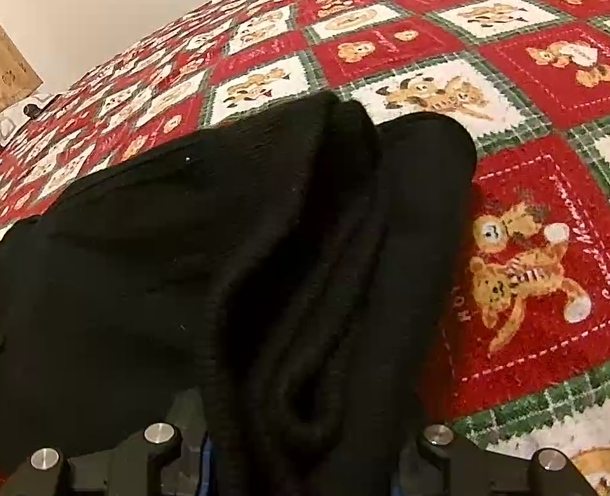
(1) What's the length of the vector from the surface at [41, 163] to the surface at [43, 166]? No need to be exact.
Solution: 28 mm
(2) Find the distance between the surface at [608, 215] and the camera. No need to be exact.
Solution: 117 mm
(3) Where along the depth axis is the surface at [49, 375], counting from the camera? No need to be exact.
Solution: 139 mm
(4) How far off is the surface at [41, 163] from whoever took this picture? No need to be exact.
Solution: 500 mm
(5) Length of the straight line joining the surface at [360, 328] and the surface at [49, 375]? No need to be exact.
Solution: 137 mm
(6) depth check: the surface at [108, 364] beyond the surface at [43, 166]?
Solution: No
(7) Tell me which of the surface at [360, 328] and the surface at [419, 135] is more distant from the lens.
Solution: The surface at [419, 135]
